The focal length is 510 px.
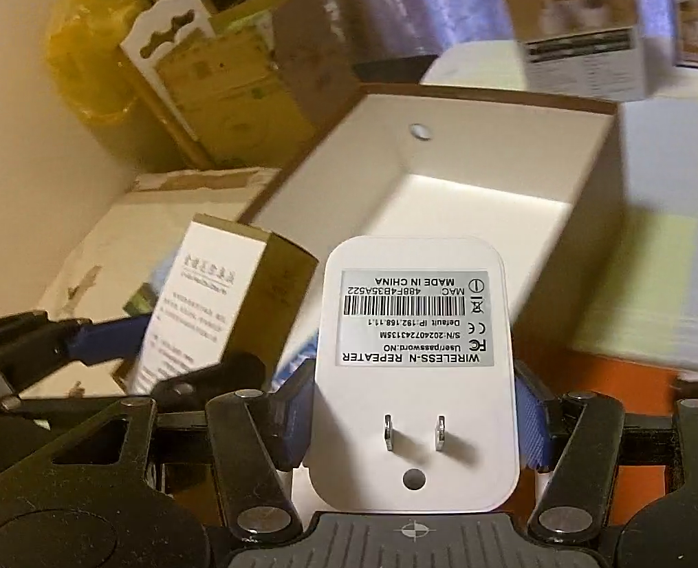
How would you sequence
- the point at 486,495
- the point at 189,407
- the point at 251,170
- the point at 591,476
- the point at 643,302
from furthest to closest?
the point at 251,170
the point at 643,302
the point at 189,407
the point at 486,495
the point at 591,476

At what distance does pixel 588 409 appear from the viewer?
0.09 meters

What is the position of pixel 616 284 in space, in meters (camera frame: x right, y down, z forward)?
(0.203, 0.003, 0.355)

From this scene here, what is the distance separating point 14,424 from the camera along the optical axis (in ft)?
0.44

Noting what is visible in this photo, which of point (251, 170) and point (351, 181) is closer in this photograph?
point (351, 181)

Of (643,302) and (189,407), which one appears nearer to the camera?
(189,407)

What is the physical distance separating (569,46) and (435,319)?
0.43 metres

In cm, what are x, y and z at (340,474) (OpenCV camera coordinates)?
(-0.3, 4.7, 12.1)

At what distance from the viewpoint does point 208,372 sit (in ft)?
0.64

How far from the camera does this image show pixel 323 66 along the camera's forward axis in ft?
3.91

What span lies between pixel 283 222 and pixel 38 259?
52.66 inches

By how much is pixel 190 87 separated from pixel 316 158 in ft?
3.08

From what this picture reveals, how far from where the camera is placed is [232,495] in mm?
67

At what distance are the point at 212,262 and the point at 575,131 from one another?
0.28 metres

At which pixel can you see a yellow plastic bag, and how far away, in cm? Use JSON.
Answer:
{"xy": [86, 40], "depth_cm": 117.9}

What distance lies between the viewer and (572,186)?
39.9 cm

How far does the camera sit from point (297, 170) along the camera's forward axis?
17.09 inches

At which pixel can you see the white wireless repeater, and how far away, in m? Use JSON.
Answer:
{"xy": [416, 364], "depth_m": 0.130}

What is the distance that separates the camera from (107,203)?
5.100ft
